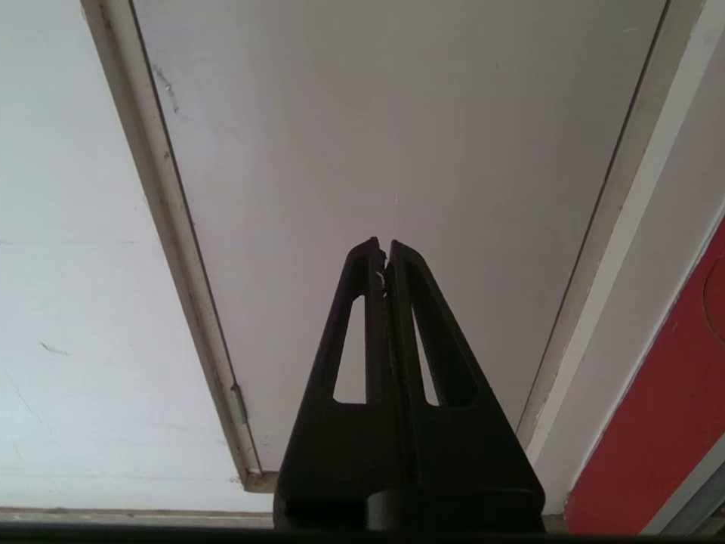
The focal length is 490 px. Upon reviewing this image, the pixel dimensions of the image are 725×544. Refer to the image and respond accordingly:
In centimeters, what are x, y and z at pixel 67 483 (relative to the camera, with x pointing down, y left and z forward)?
(44.4, 61.8, 98.7)

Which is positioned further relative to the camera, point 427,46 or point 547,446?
point 547,446

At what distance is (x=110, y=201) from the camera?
0.554 metres

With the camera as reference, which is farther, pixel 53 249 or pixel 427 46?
pixel 53 249

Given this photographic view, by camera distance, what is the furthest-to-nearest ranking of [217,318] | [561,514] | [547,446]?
[561,514] > [547,446] > [217,318]

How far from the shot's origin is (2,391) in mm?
786

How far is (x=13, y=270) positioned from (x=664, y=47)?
0.790m

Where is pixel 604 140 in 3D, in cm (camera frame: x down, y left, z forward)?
(-14.4, -26.3, 54.3)

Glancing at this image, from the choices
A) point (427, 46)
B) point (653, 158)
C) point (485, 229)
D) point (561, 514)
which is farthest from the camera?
point (561, 514)

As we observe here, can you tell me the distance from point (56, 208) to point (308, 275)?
0.315m

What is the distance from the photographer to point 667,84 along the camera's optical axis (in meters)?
0.506

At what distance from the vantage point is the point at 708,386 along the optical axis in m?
0.581

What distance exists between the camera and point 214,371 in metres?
0.773

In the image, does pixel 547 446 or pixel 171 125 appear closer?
pixel 171 125

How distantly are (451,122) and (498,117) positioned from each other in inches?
1.89

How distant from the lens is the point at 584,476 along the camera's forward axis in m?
0.898

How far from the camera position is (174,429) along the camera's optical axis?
33.43 inches

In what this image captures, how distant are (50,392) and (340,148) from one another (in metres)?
0.644

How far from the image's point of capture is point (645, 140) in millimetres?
543

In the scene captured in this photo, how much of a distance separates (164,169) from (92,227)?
0.119 meters

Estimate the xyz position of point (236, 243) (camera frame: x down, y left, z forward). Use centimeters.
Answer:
(-3.7, 16.3, 62.5)

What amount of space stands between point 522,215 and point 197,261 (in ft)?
1.374

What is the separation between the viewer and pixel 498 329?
732 mm
